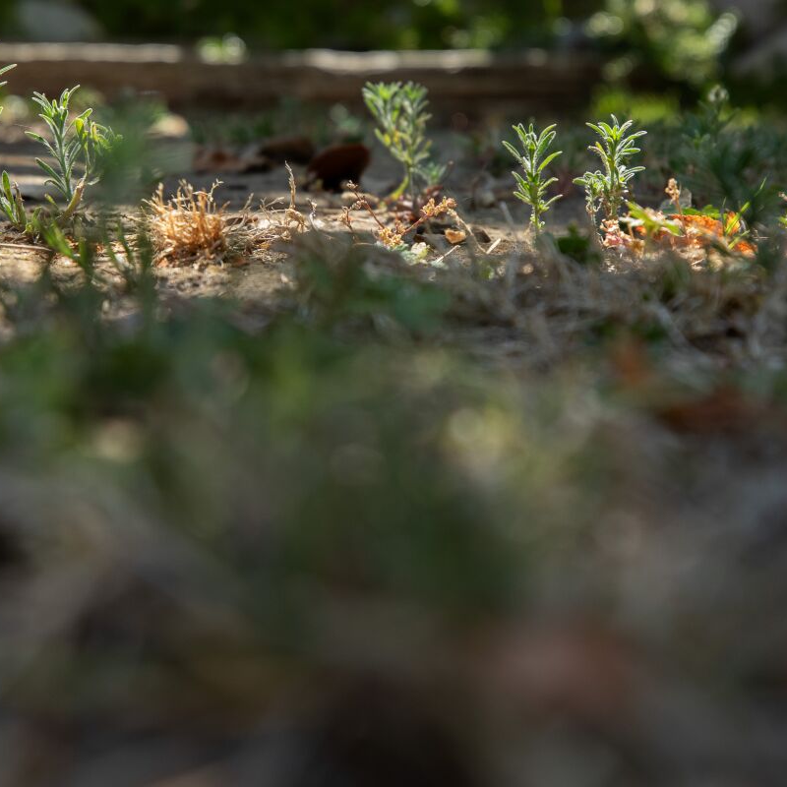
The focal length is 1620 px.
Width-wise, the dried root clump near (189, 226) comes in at 0.2 feet.
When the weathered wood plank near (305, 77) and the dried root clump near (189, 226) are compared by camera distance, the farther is the weathered wood plank.
